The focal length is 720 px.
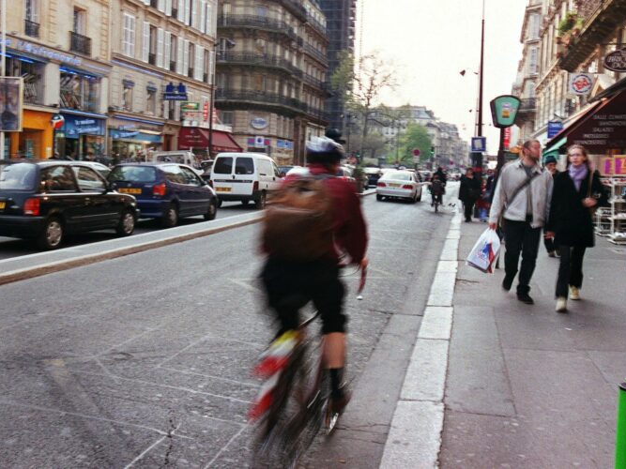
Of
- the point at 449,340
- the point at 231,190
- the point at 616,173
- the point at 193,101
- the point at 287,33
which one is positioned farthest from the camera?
the point at 287,33

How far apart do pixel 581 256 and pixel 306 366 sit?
205 inches

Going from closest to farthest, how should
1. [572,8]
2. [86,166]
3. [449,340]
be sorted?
[449,340]
[86,166]
[572,8]

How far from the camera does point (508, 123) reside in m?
15.8

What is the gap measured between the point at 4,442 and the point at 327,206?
80.8 inches

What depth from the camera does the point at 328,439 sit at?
3.98 metres

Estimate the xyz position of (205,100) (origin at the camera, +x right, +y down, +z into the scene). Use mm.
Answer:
(-7725, -9567, 51608)

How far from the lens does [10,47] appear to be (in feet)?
96.7

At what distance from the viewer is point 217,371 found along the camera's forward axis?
5.16 metres

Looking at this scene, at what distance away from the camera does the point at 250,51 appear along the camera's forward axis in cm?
6908

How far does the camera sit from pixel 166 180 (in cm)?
1720

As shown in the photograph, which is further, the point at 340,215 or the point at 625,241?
the point at 625,241

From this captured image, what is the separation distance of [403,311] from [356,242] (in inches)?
159

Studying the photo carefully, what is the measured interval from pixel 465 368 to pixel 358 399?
1.08m

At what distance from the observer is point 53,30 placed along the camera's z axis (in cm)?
3249

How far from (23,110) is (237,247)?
21321 millimetres

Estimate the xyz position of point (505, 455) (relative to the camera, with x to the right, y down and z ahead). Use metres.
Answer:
(0.99, 1.14, 3.77)

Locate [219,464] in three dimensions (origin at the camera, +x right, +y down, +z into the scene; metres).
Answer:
(-0.46, 1.14, 3.56)

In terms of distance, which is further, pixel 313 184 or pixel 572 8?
pixel 572 8

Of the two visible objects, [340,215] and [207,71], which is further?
[207,71]

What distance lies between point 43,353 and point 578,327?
4759mm

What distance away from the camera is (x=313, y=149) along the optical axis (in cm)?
384

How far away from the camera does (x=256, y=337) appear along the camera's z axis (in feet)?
20.7
